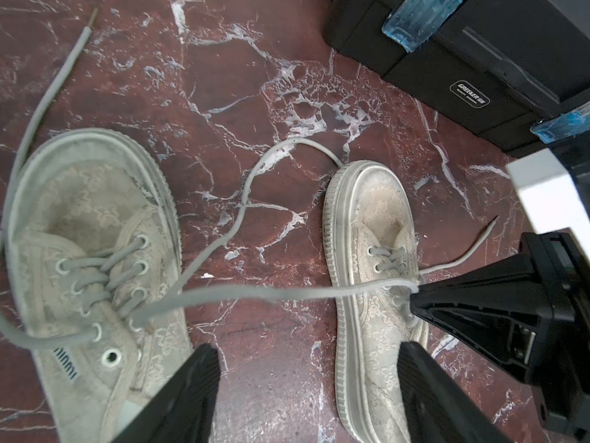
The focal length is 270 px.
Q: Is 30 cm more than the distance from the fingertips to the shoe at column 92, row 245? Yes or no?
A: yes
Q: Before approaching the black toolbox at column 539, row 46, how far must I move horizontally and vertically to be lined up in cm?
A: 24.3 cm right, 9.4 cm up
Q: Would the black toolbox at column 539, row 46 remain out ahead of the end effector after it moves 10 cm forward? Yes or no?
A: yes
